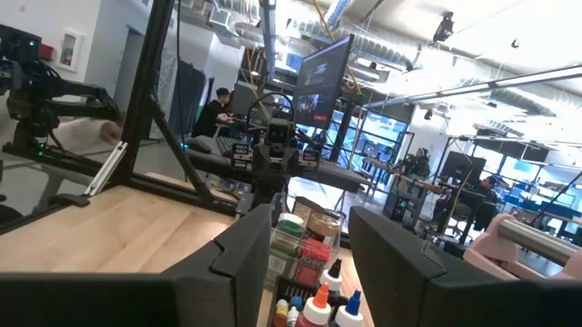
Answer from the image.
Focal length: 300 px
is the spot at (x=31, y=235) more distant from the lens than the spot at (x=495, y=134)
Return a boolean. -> False
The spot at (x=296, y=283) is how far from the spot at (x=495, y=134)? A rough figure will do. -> 561 cm.
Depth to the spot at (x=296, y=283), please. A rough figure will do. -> 43 cm.
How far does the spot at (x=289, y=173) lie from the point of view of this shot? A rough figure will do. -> 59 cm.
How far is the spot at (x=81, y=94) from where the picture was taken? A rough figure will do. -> 82 cm.
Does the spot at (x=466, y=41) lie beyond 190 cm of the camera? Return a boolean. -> True
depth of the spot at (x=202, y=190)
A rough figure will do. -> 75 cm.
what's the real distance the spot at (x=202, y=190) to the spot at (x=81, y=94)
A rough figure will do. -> 45 cm.
